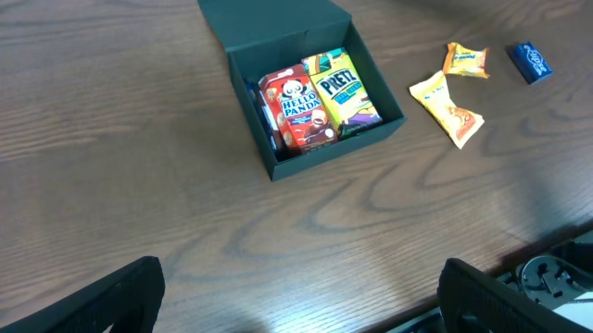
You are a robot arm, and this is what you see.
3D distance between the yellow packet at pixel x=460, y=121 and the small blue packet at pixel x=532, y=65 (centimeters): 20
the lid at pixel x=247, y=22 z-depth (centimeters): 45
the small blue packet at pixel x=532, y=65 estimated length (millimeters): 78
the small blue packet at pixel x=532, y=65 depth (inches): 22
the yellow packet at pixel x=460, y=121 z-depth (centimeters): 50
